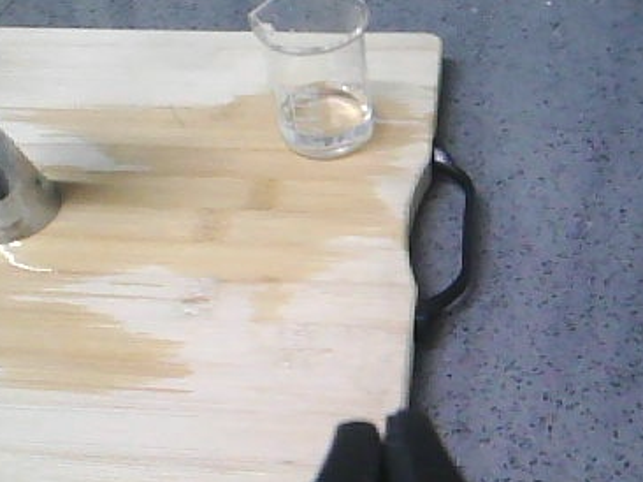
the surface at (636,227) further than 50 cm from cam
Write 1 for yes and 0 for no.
0
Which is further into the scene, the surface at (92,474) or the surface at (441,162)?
the surface at (441,162)
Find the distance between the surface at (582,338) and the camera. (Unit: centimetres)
32.6 cm
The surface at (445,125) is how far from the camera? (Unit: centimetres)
42.6 cm
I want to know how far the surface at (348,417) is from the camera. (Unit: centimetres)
29.3 cm
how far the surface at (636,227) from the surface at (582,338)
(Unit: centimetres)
6.7 cm
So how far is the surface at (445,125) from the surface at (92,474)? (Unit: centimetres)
23.5 cm
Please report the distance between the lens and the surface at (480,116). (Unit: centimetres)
42.8 cm
